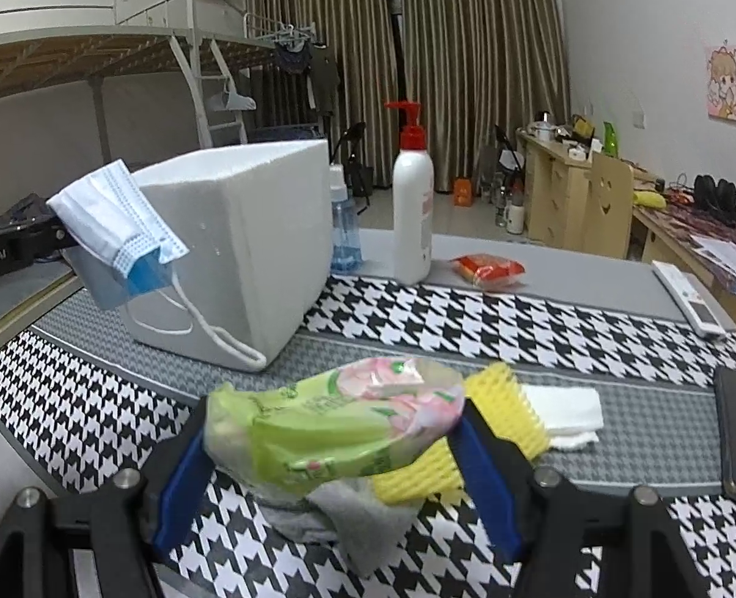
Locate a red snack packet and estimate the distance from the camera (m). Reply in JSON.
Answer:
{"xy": [488, 268], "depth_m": 0.403}

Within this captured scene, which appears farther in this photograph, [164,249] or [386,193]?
[386,193]

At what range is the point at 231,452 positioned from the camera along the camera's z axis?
0.08m

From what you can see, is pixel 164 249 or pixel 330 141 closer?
pixel 164 249

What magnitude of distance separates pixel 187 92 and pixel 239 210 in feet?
11.44

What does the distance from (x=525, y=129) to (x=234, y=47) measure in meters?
2.69

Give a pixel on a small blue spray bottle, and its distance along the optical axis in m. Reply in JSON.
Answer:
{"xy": [346, 236], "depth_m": 0.437}

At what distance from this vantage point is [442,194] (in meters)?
3.62

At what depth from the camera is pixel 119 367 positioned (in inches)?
11.47

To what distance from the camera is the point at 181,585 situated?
13.6cm

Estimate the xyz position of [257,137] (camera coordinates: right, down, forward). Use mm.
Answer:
(-1067, -1597, 3343)

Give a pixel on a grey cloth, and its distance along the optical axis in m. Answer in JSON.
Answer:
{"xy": [354, 523], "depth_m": 0.156}

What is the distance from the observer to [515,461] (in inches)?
3.04

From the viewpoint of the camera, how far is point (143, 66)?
199.4cm

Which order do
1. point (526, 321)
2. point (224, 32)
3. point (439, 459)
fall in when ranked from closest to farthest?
point (439, 459) < point (526, 321) < point (224, 32)

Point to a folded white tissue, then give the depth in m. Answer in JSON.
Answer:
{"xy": [564, 413], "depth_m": 0.221}

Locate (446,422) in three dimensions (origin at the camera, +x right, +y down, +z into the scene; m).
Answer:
(0.021, 0.033, 0.095)

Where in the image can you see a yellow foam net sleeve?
(500, 426)

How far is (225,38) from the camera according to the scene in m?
1.85

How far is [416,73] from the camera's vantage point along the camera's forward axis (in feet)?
10.49

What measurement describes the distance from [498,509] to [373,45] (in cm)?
401.6

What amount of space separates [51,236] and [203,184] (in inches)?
4.05

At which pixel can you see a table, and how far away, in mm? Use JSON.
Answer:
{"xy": [640, 438], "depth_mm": 211}
